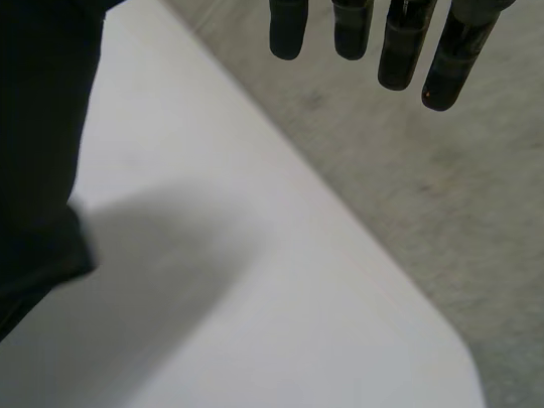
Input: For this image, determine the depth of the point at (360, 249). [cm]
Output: ~53.9 centimeters
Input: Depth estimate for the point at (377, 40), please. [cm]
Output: ~53.3 centimeters
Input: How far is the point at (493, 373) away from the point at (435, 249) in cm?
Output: ~22.2 centimeters
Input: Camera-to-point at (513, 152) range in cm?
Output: ~52.2 centimeters
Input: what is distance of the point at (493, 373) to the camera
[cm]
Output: ~61.5 centimeters
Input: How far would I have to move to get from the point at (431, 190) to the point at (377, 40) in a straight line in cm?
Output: ~22.3 centimeters
